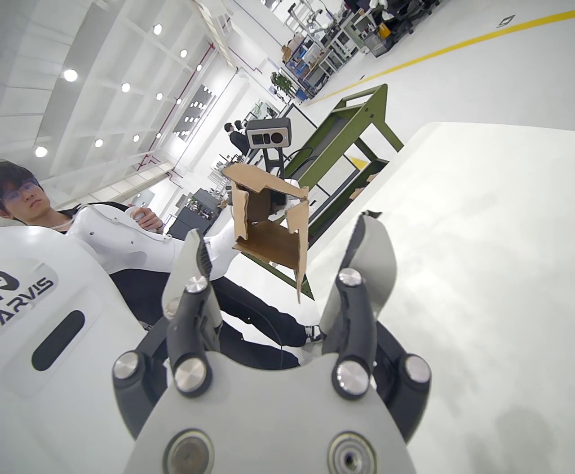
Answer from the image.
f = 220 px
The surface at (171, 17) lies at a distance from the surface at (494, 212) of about 6.10 metres.
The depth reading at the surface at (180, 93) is 5.67 metres.
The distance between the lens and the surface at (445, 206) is 0.43 metres.
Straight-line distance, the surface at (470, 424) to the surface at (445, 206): 0.37 metres.
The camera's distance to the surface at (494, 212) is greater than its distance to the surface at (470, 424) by 0.11 metres.
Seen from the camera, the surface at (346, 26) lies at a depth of 4.01 metres.
